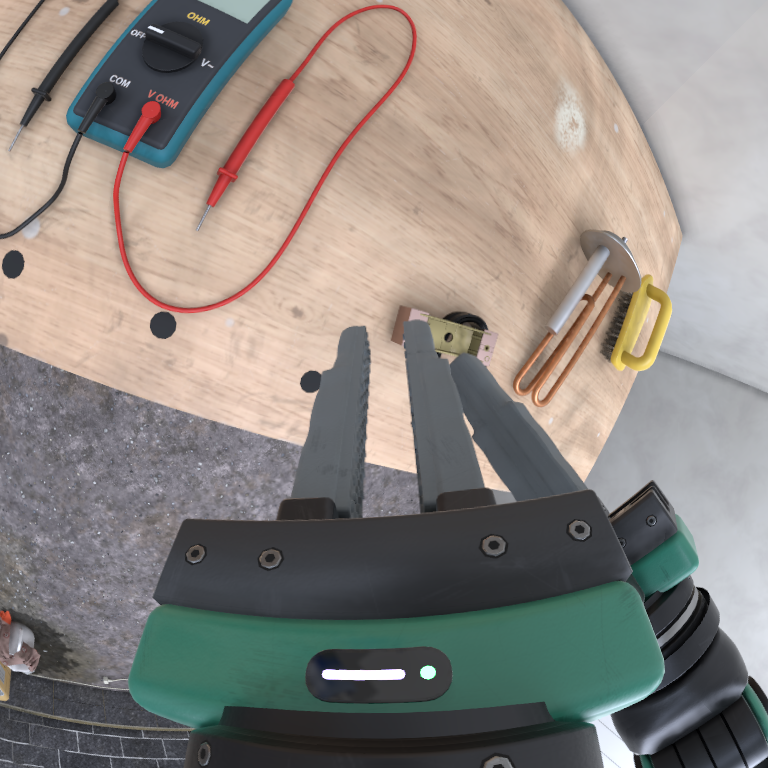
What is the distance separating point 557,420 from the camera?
19.55 inches

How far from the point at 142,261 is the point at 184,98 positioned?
105mm

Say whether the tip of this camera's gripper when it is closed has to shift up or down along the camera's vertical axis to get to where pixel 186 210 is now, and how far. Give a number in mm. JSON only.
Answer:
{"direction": "up", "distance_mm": 91}

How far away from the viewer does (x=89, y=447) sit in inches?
36.56

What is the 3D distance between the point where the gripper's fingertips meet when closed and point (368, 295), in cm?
13.0

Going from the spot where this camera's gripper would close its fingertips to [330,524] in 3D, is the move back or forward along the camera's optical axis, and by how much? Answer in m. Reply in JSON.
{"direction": "back", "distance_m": 0.105}

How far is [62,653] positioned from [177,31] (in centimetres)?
228.1

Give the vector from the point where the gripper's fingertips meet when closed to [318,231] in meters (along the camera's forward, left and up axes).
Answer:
(0.082, 0.048, 0.089)

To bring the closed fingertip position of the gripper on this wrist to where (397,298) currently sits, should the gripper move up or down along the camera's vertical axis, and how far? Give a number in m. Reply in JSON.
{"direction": "up", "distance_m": 0.050}

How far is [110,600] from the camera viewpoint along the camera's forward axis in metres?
1.09

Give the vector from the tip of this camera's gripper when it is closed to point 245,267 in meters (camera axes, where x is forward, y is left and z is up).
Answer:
(0.066, 0.094, 0.059)

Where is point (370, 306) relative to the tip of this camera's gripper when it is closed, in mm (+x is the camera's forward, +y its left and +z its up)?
(124, 12, 41)

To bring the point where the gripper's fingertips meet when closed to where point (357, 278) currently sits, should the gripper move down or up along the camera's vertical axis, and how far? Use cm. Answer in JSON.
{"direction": "up", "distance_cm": 6.0}

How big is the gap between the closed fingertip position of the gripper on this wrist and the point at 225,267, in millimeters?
134

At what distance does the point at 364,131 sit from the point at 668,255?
660mm

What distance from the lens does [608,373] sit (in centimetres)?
54.1

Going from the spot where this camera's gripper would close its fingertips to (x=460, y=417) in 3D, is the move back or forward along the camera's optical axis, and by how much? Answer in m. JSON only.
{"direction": "back", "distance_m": 0.066}

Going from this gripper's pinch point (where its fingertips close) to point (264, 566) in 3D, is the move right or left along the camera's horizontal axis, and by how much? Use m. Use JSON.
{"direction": "left", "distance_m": 0.021}

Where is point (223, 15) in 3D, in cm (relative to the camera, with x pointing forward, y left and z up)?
(13.1, 9.5, 21.9)

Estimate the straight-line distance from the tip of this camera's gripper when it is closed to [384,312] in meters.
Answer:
0.14
